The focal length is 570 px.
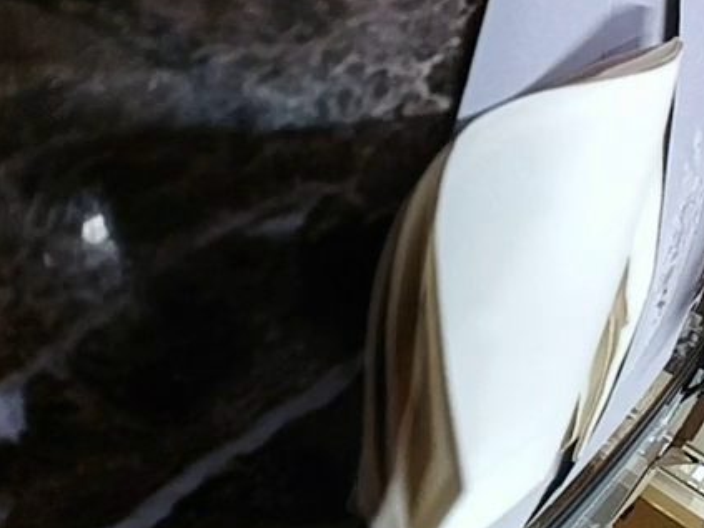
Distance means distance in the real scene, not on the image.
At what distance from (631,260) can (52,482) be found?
0.12 metres

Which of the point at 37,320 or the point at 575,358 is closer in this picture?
the point at 37,320

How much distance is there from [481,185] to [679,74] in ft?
0.22

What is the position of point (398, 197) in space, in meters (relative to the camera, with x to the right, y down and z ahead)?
(0.005, -0.007, 0.061)

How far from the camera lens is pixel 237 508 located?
0.07 meters

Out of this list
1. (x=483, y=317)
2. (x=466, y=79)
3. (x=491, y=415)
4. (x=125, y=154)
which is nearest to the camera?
(x=125, y=154)

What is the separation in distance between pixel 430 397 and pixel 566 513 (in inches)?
11.10

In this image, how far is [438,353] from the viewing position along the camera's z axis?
7.8cm

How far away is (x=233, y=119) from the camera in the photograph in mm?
44

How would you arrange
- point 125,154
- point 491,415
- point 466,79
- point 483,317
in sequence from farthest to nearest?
point 491,415, point 483,317, point 466,79, point 125,154

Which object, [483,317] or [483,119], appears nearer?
[483,119]

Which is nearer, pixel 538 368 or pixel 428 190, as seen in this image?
pixel 428 190

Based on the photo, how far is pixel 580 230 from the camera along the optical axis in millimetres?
94

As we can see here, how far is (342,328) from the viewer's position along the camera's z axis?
0.217ft

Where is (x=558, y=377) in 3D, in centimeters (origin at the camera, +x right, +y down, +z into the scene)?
(4.7, 2.6, 12.3)

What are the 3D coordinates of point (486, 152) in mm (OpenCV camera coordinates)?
(16, -13, 67)

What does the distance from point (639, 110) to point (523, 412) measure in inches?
2.70

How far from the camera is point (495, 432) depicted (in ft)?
0.38

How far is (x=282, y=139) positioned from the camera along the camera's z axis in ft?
0.16

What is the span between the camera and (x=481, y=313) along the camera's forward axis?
0.279 feet

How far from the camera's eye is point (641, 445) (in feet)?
1.31

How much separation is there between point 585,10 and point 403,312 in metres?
0.05

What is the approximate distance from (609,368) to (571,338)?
0.147 ft
